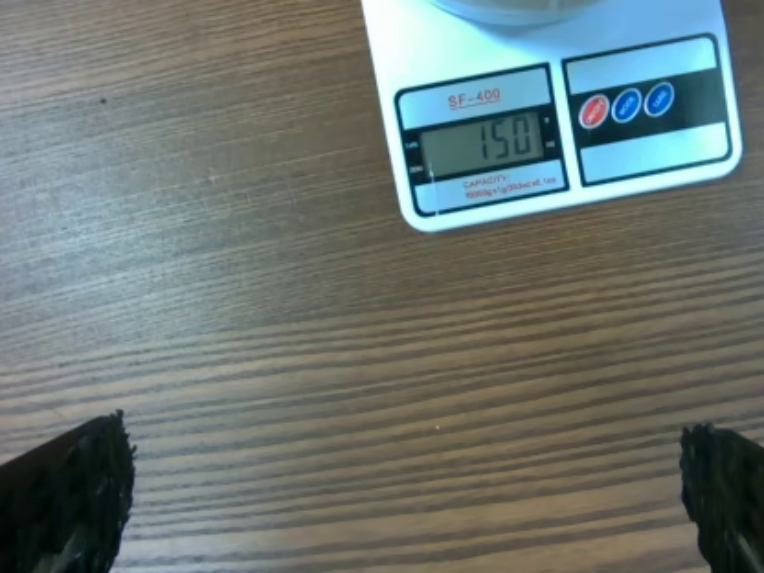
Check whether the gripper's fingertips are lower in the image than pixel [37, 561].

No.

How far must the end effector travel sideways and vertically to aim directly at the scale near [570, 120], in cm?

6.4 cm right; 0.7 cm up.

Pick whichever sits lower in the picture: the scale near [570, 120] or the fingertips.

The fingertips.

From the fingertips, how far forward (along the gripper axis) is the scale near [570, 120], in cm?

18.3 cm.

